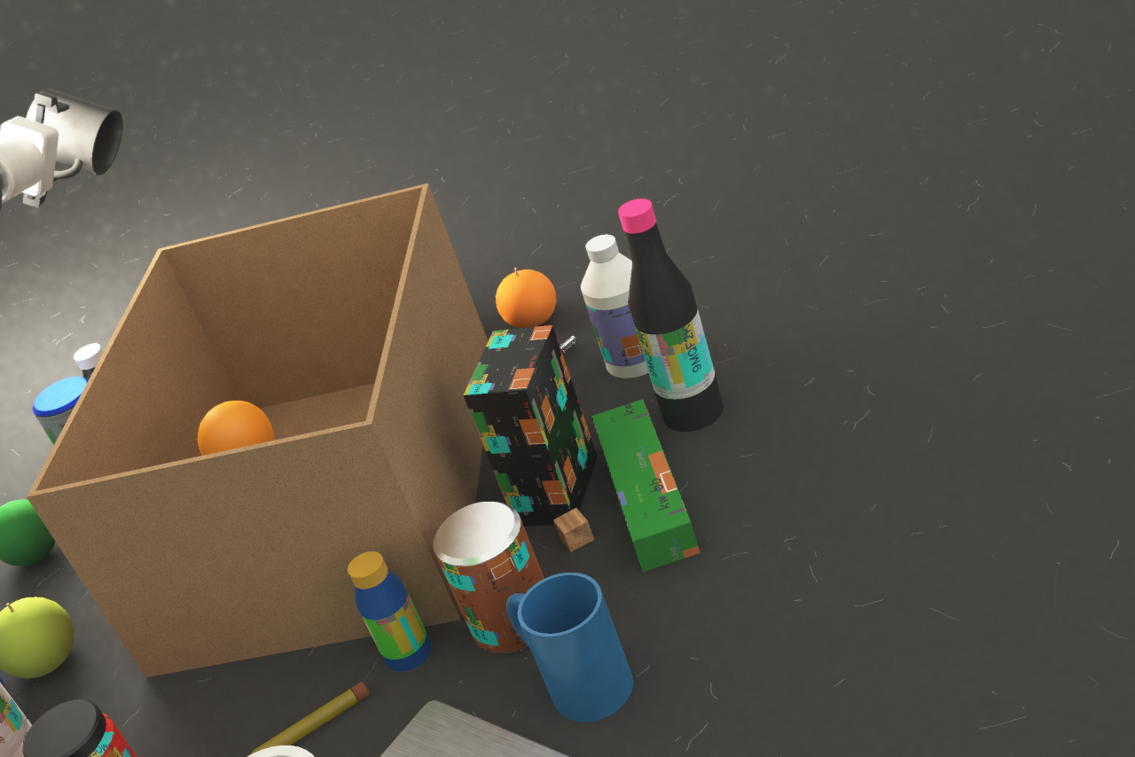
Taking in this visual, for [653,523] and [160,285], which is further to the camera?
[160,285]

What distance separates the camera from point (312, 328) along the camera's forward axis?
1500 mm

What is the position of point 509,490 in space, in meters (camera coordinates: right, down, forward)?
(-0.052, 0.101, 1.250)

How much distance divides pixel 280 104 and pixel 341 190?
0.435 m

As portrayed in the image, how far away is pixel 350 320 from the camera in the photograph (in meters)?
1.493

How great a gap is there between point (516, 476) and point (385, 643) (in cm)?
19.1

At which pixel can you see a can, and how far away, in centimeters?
(487, 569), 109.0 centimeters

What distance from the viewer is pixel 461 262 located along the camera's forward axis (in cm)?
171.7

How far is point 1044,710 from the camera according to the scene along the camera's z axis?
37.80 inches

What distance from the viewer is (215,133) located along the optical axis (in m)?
2.321

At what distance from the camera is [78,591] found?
54.52 inches

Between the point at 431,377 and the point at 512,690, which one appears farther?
the point at 431,377

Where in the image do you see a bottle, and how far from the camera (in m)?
[669, 326], 1.251 m

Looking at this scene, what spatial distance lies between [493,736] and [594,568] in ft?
0.636

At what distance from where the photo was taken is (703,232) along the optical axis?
161.2cm

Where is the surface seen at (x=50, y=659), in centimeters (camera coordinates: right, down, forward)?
(-47.2, 25.7, 126.6)

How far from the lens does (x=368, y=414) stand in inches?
42.82

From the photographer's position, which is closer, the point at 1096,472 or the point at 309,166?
the point at 1096,472

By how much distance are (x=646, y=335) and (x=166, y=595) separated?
0.479 metres
